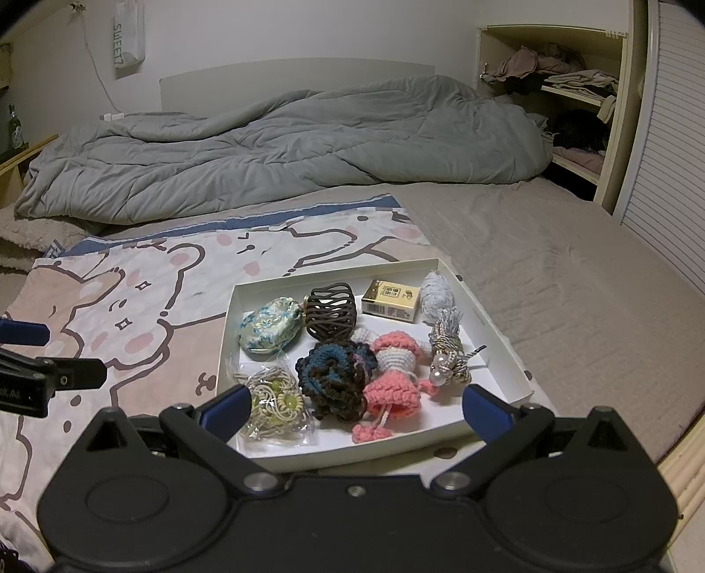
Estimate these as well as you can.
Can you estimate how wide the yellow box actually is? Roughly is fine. 3 in.
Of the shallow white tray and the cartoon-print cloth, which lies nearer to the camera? The shallow white tray.
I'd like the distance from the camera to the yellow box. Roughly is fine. 18 in.
